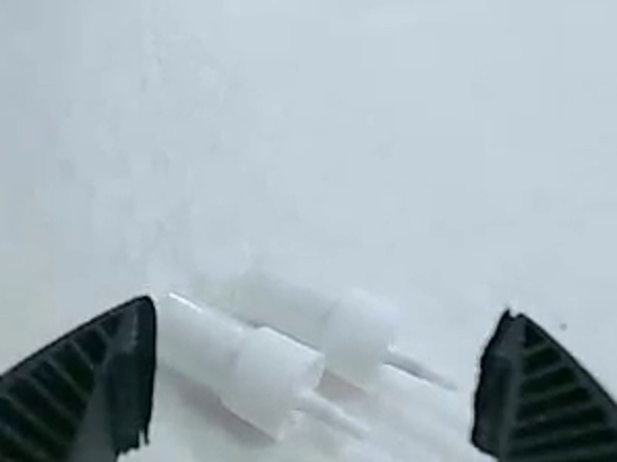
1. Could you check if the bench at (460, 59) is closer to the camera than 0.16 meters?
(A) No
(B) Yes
(A)
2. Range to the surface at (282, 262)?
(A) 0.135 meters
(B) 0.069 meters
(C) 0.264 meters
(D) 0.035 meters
(C)
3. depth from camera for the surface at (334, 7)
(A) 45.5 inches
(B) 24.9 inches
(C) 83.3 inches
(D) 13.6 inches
(D)
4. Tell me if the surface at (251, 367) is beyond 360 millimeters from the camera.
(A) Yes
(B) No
(B)
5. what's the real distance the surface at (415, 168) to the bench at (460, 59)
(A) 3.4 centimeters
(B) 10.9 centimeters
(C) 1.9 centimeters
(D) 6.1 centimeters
(D)
